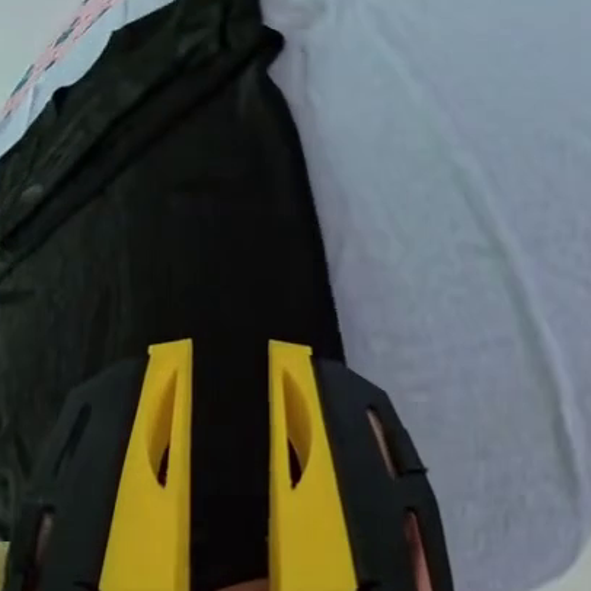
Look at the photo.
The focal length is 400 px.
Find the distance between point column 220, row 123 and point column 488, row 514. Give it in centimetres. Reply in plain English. About 45.8 centimetres apart.
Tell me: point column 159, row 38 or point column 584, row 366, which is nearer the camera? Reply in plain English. Point column 584, row 366 is in front.
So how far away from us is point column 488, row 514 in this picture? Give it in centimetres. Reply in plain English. Depth: 24.4 centimetres.
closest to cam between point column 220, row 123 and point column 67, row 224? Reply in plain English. Point column 220, row 123, it seems.
